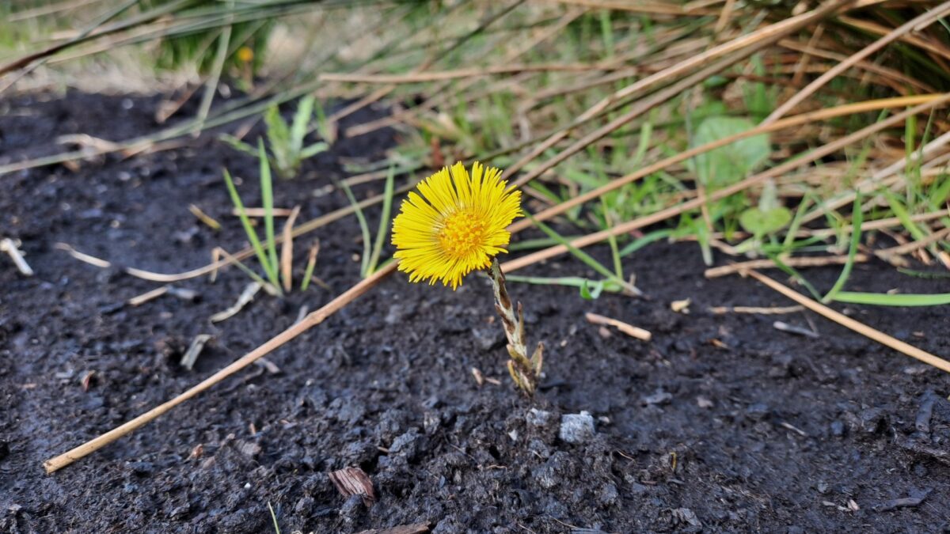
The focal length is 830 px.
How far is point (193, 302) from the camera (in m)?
0.277
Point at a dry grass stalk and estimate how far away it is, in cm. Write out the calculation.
Pixel: (727, 141)
Edge pixels: (514, 225), (940, 95)
Size in pixels = sqrt((940 - 514)^2 + (225 - 95)^2) = 445 px
Actual size ≈ 14.7 cm
Depth = focal length * actual size / size in pixels = 830 * 14.7 / 445 = 27.4 cm
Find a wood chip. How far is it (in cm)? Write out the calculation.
Pixel: (619, 326)
Edge pixels: (584, 315), (651, 336)
Size in pixels = sqrt((651 - 584)^2 + (336 - 315)^2) = 70 px
Actual size ≈ 2.2 cm
Depth = focal length * actual size / size in pixels = 830 * 2.2 / 70 = 26.1 cm
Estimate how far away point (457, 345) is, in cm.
24.9
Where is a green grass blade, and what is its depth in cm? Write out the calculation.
Pixel: (269, 212)
Edge pixels: (260, 140), (275, 284)
Size in pixels = sqrt((275 - 260)^2 + (284 - 140)^2) = 145 px
Actual size ≈ 5.0 cm
Depth = focal length * actual size / size in pixels = 830 * 5.0 / 145 = 28.6 cm
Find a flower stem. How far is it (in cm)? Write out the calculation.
Pixel: (516, 335)
Edge pixels: (492, 259), (533, 393)
Size in pixels = sqrt((533 - 492)^2 + (393 - 259)^2) = 140 px
Actual size ≈ 3.6 cm
Depth = focal length * actual size / size in pixels = 830 * 3.6 / 140 = 21.3 cm
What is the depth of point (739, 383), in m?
0.234
